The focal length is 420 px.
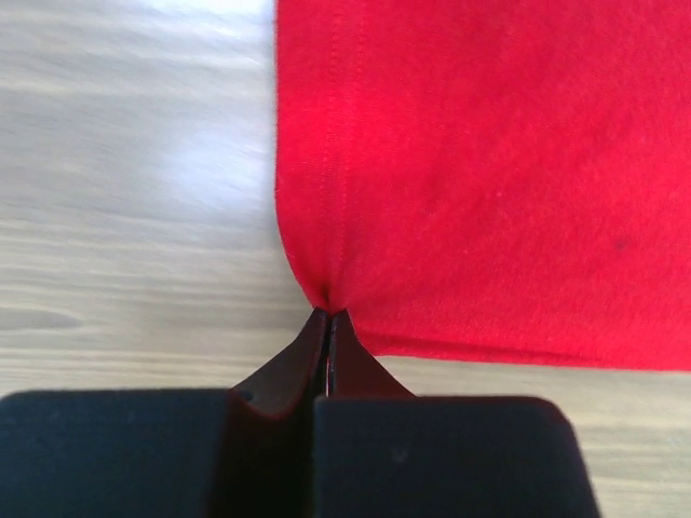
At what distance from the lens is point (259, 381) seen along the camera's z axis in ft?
0.28

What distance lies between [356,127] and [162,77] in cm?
5.5

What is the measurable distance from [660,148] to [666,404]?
11.4 cm

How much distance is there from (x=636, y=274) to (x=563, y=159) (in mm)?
52

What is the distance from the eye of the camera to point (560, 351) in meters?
0.16

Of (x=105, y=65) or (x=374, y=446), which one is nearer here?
(x=374, y=446)

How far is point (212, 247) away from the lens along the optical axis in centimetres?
14.0

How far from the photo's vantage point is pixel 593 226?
13.5 centimetres

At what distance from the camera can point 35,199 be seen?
132mm

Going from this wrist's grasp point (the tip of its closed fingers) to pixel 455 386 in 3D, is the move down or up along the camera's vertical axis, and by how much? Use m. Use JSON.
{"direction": "down", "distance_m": 0.031}

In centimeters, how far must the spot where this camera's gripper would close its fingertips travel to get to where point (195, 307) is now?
4.9

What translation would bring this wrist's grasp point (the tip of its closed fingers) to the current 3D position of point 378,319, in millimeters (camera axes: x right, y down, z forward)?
(17, 1, 2)

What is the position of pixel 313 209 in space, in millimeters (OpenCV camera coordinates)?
(-11, -17, 133)

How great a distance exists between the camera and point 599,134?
122 millimetres

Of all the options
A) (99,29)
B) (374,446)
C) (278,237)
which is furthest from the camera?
(278,237)

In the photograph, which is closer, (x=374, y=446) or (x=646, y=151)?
(x=374, y=446)

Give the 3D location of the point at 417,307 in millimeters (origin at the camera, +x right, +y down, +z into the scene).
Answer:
(24, 15, 148)

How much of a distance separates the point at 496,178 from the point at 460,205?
0.043ft

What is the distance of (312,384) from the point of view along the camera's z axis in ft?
0.27

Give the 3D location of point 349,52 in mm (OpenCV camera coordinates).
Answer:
(0, -57, 113)

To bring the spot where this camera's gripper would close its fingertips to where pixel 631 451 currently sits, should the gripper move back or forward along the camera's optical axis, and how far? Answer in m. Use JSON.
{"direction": "forward", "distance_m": 0.041}

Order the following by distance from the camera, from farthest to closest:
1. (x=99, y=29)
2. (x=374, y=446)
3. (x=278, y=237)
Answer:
(x=278, y=237) > (x=99, y=29) > (x=374, y=446)

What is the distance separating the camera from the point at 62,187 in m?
0.13

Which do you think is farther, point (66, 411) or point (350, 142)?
point (350, 142)

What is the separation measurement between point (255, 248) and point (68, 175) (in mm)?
60

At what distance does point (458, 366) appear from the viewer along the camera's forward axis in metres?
0.17

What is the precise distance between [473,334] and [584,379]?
0.182 feet
